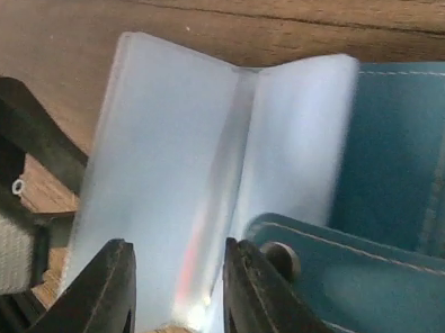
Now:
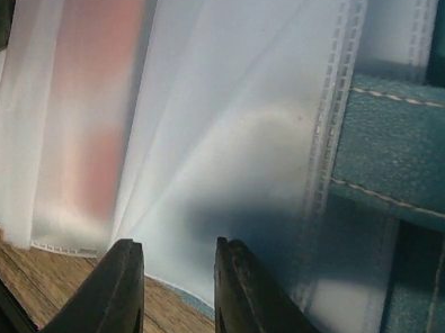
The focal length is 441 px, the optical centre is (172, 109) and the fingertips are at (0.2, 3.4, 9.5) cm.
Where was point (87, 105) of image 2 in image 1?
[174, 215]
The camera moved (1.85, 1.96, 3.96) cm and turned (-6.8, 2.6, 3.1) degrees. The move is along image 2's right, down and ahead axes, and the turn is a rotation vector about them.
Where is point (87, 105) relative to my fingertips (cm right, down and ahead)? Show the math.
Match in image 1: (174, 215)
Lens distortion: small
With the camera's turn undone = (174, 215) rotated by (6.8, -2.6, -3.1) degrees = (158, 161)
Shift in x = 158 − 87 = 71 px
Pixels from centre = 158 − 172 = -14 px
Depth = (focal length × move right − pixels from centre × move ahead) / shift = (441 × 1.85 − (-14) × 3.96) / 71 = (815.85 − (-55.44)) / 71 = 871.29 / 71 = 12.3 cm
Right of the camera = (x − centre x) × depth / focal length = (87 − 172) × 12.3 / 441 = -2.4 cm
Down from the camera = (y − centre y) × depth / focal length = (105 − 109) × 12.3 / 441 = -0.1 cm
Offset = (right, down, depth) − fingertips = (-2.4, -0.1, 12.3) − (0.2, 3.4, 9.5) = (-2.6, -3.5, 2.8) cm
Is that point where the fingertips would close? no
